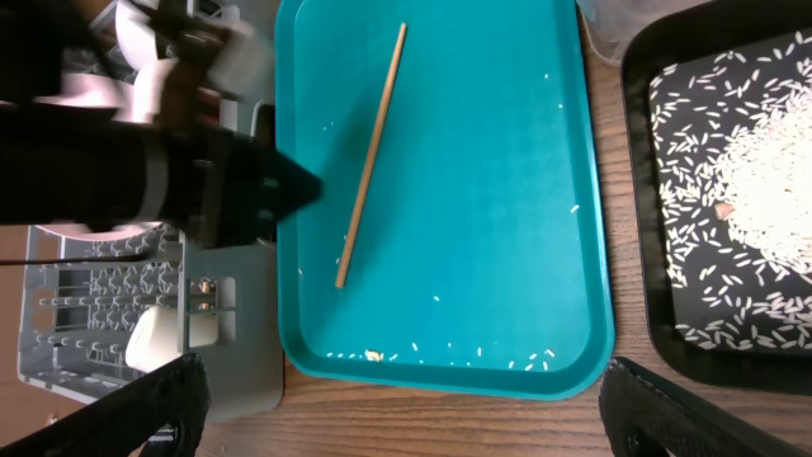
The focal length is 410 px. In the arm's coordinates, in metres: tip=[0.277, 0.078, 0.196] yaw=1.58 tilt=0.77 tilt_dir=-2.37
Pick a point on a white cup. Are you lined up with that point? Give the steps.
White cup: at (155, 335)
Going straight down, the gripper lands at: (580, 309)
Error right in the picture ≈ -0.335 m
Error up in the picture ≈ -0.038 m
Picture right, in the arm's axes = (cos(yaw), sin(yaw)) = (cos(1.58), sin(1.58)) = (-0.009, 1.000)
Picture up, in the arm's axes = (-sin(yaw), cos(yaw)) = (-1.000, -0.009)
Move = error right * picture right + error up * picture up = -0.335 * (-0.009, 1.000) + (-0.038) * (-1.000, -0.009) = (0.041, -0.335) m
Target = tip + move = (0.277, 0.078) + (0.041, -0.335) = (0.318, -0.257) m
Length of the move = sqrt(0.041^2 + (-0.335)^2) = 0.337 m
Lined up (within 0.02 m)? 0.337 >= 0.02, so no
